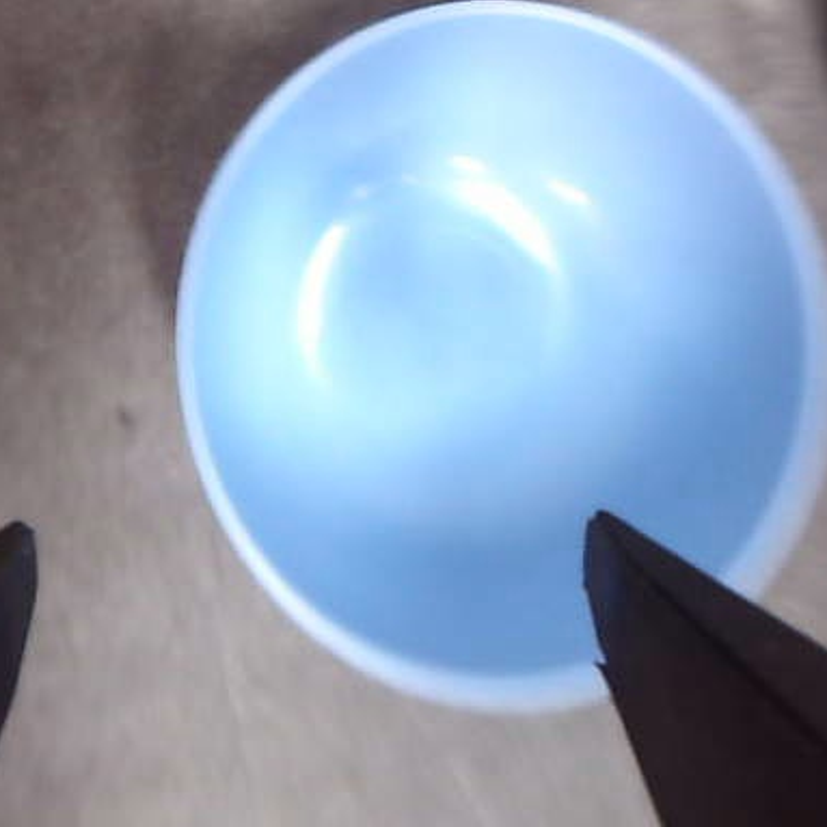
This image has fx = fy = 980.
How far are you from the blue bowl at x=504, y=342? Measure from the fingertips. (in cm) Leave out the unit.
13.2
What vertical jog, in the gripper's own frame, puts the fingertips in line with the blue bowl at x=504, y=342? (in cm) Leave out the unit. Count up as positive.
-2.2
